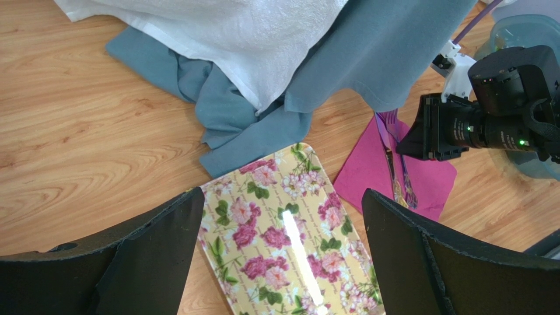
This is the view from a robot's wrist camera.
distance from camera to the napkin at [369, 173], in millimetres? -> Somewhere near 496mm.
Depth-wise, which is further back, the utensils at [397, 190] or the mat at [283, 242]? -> The utensils is farther.
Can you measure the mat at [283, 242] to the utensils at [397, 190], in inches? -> The distance is about 9.0in.
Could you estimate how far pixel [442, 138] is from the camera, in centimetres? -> I'd say 40.5cm.
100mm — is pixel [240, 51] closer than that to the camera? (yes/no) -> no
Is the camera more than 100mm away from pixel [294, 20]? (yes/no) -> yes
